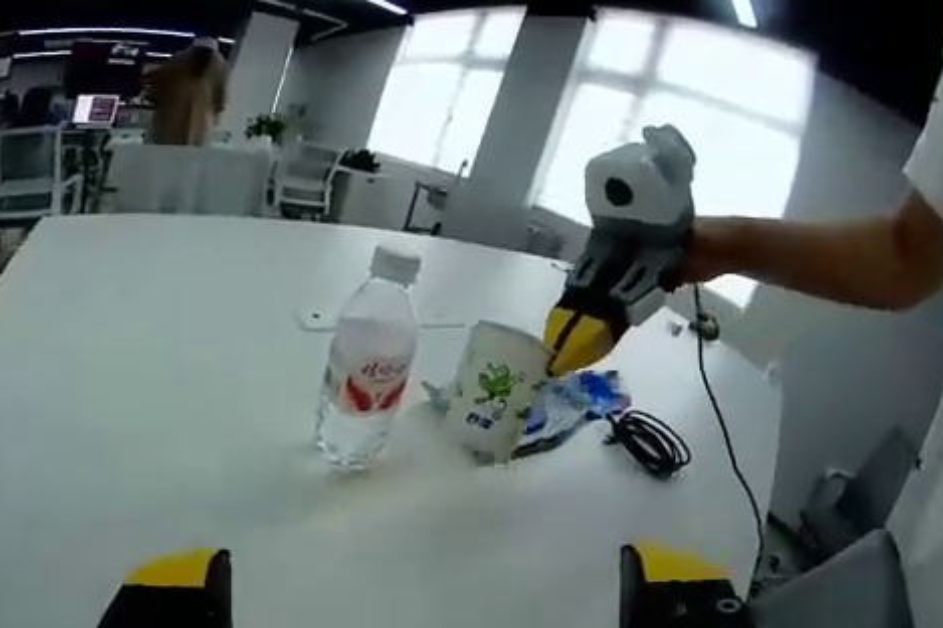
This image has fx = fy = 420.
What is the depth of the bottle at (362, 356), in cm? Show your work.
Real size ~ 5.6 cm
Edges: (330, 348), (408, 369)
Size in pixels = sqrt((408 - 330)**2 + (369 - 348)**2) = 81 px
Distance = focal length * real size / size in pixels = 420 * 5.6 / 81 = 29.0 cm
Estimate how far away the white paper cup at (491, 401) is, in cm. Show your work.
Real size ~ 9.1 cm
Edges: (472, 452), (519, 330)
Size in pixels = sqrt((519 - 472)**2 + (452 - 330)**2) = 131 px
Distance = focal length * real size / size in pixels = 420 * 9.1 / 131 = 29.2 cm
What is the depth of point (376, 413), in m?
0.305
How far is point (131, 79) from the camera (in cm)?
198.2
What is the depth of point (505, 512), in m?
0.338
